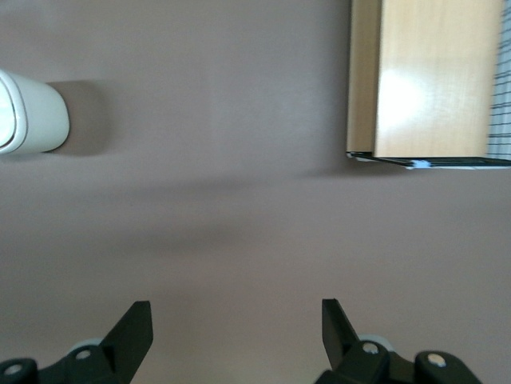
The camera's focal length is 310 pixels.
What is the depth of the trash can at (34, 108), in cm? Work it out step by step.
True size: about 11.7 cm
Edges: (34, 81), (34, 152)
Size in the image = 152 - 81 = 71 px
Distance from the camera = focal length * true size / size in the image = 310 * 11.7 / 71 = 51.1 cm
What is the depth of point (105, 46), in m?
0.56
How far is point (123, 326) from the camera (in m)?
0.11
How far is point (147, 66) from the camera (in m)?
0.56
